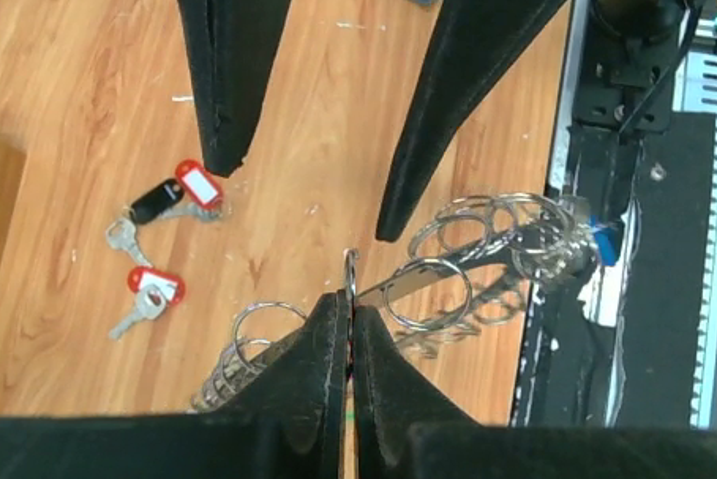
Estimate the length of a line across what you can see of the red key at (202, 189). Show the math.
Actual size ≈ 4.6 cm
Edges: (180, 163), (217, 205)
Size in the image = √((217 - 180)² + (205 - 163)²) = 56 px
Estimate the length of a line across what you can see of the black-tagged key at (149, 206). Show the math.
Actual size ≈ 4.6 cm
Edges: (132, 219), (179, 185)
Size in the image = √((179 - 132)² + (219 - 185)²) = 58 px
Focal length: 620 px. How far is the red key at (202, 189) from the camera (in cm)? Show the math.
Distance from the camera = focal length × actual size / size in the image = 620 × 4.6 / 56 = 50.9 cm
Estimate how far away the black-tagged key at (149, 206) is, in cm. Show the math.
Distance from the camera = focal length × actual size / size in the image = 620 × 4.6 / 58 = 49.2 cm
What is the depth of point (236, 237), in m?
0.479
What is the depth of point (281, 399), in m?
0.083
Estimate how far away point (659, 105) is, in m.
0.462
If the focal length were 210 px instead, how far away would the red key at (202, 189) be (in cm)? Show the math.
Distance from the camera = focal length × actual size / size in the image = 210 × 4.6 / 56 = 17.2 cm
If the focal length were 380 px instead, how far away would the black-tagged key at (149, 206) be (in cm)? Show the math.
Distance from the camera = focal length × actual size / size in the image = 380 × 4.6 / 58 = 30.1 cm
